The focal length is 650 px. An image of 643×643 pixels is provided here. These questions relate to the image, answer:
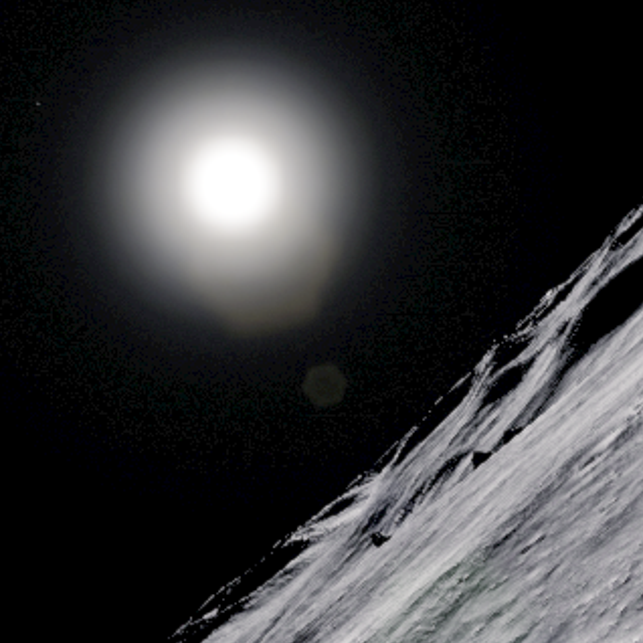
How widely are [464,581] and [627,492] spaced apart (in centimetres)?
671

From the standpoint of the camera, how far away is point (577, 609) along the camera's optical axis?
29.9ft

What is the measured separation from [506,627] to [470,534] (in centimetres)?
1195

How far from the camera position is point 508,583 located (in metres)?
13.3

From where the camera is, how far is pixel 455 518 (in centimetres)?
2914

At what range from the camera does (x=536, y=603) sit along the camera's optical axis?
1075cm

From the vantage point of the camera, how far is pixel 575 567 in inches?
423

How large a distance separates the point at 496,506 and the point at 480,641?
39.6 ft

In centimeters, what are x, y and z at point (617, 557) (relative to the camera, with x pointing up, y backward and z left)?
(-379, -959, -474)

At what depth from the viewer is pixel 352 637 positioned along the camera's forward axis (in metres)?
24.0

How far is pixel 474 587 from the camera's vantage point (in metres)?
15.4

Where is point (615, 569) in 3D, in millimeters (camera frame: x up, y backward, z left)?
(-3850, -9256, -4557)

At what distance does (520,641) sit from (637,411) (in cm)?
940

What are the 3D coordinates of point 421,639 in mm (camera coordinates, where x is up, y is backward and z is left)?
(-8141, -15150, -2551)

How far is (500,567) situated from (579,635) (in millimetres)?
6910

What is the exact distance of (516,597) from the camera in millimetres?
11993

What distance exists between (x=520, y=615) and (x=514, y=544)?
198 inches

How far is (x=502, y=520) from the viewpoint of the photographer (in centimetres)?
1989
